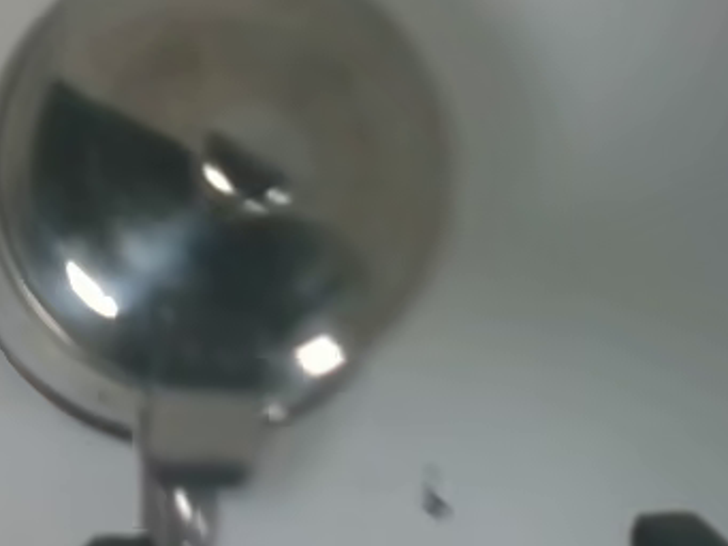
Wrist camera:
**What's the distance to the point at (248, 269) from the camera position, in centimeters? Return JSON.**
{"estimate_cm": 20.1}

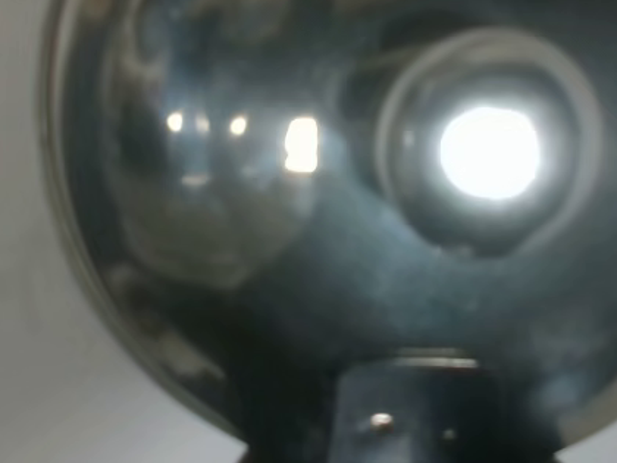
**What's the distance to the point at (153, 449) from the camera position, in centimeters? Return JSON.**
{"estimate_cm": 22.0}

